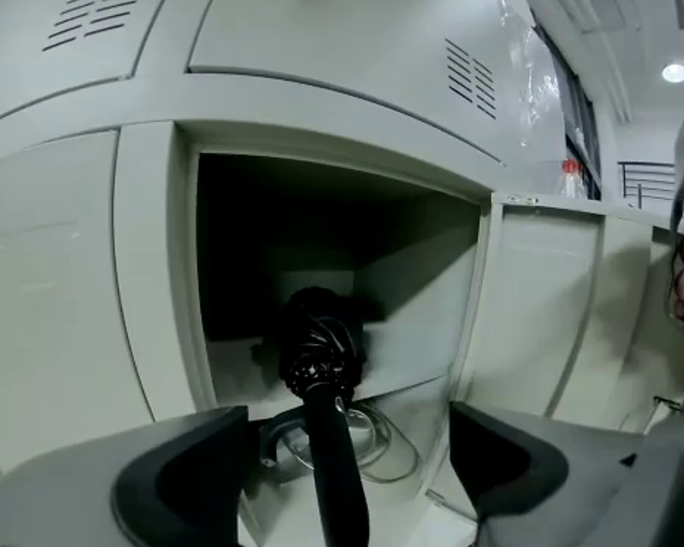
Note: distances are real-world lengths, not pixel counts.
Euclidean distance point [415, 118] to point [483, 124]: 0.082 meters
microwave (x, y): not in the image
locker door pixel: [552, 321]
measured depth of the open locker seen at [156, 275]: 0.096 meters
